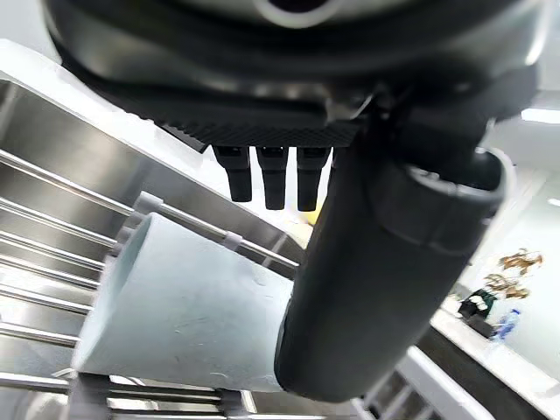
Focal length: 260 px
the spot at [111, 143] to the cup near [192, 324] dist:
276 mm
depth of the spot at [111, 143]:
295 mm
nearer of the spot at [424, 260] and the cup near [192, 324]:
The spot at [424, 260]
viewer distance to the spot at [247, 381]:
126 mm
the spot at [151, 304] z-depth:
108 mm
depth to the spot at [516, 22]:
35 mm
